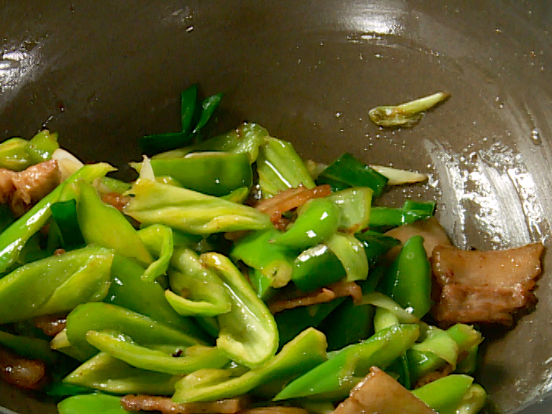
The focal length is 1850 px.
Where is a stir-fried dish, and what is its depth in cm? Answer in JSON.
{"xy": [217, 292], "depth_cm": 66.9}
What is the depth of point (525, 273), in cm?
70.0
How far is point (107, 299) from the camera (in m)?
0.663
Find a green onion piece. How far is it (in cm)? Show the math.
Location: (406, 111)
Endpoints: (372, 121), (450, 95)
Size in pixels = sqrt((450 - 372)^2 + (121 - 95)^2) = 82 px
Physical size: about 3.4 cm
Distance from the camera = focal length * physical size / size in pixels = 1850 * 3.4 / 82 = 76.7 cm
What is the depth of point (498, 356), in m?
0.691
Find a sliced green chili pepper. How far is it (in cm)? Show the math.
Location: (255, 378)
Endpoints: (173, 399), (326, 346)
Size in pixels = sqrt((326 - 173)^2 + (399 - 346)^2) = 162 px
Physical size: about 5.5 cm
Distance from the camera = focal length * physical size / size in pixels = 1850 * 5.5 / 162 = 62.8 cm
